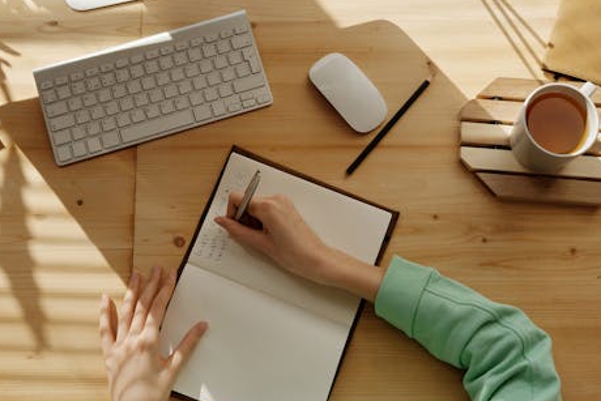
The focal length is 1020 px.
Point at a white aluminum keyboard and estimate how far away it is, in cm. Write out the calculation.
Pixel: (150, 86)
Opposite edges: (43, 118), (258, 55)
Span in pixels = sqrt((258 - 43)^2 + (118 - 55)^2) = 224 px
Real span: about 28.4 cm
Distance = focal length * real span / span in pixels = 1020 * 28.4 / 224 = 129.3 cm
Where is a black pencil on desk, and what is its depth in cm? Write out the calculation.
Pixel: (387, 127)
Opposite edges: (346, 173), (429, 80)
Span in pixels = sqrt((429 - 346)^2 + (173 - 80)^2) = 125 px
Real span: about 15.6 cm
Distance = focal length * real span / span in pixels = 1020 * 15.6 / 125 = 127.3 cm
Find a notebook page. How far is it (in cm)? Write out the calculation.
Pixel: (323, 221)
Opposite edges: (205, 218), (375, 255)
Span in pixels = sqrt((375 - 205)^2 + (255 - 218)^2) = 174 px
Real span: about 21.1 cm
Distance = focal length * real span / span in pixels = 1020 * 21.1 / 174 = 123.7 cm
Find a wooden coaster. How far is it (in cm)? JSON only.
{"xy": [531, 184], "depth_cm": 124.1}
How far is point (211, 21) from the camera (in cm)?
131.5
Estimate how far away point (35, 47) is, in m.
1.337
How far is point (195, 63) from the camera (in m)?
1.303
